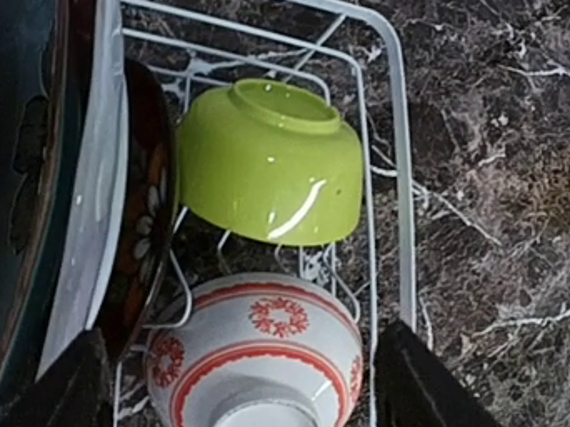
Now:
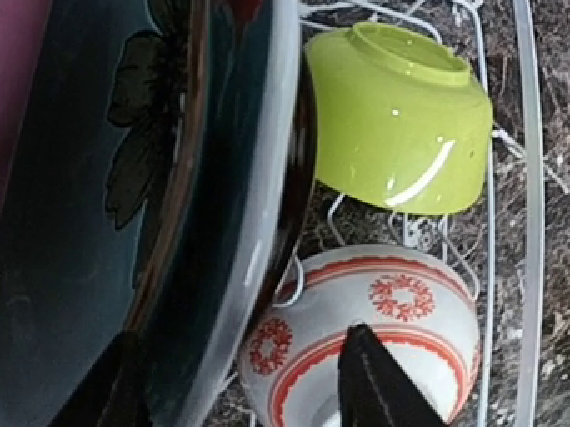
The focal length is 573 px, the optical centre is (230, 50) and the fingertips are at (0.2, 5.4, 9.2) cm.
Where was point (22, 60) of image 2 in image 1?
out of view
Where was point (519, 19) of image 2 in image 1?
[393, 68]
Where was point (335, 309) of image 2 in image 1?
[220, 328]
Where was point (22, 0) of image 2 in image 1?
out of view
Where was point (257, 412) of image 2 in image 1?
[164, 424]
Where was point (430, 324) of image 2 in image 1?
[306, 340]
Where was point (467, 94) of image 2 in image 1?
[338, 140]
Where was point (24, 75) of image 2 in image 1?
out of view
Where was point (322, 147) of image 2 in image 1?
[208, 190]
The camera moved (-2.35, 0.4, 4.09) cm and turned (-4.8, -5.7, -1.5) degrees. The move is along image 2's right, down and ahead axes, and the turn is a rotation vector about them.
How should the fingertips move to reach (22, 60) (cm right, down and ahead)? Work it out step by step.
Same point in image 1: out of view, so can't triangulate
Estimated depth ≈ 10.9 cm
Right of the camera ≈ -4.2 cm
Down from the camera ≈ 0.2 cm
From the fingertips = (right, down, depth) - fingertips = (-4.2, 0.2, 10.9) - (0.2, 5.4, 9.2) = (-4.4, -5.2, 1.7) cm
Between the fingers? no
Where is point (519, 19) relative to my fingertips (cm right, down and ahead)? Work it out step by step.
Same point in image 1: (393, 68)
Lens distortion: too large to triangulate
Estimated depth ≈ 27.1 cm
Right of the camera ≈ 14.9 cm
Down from the camera ≈ -1.6 cm
From the fingertips = (right, down, depth) - fingertips = (14.9, -1.6, 27.1) - (0.2, 5.4, 9.2) = (14.7, -7.0, 17.9) cm
Between the fingers? no
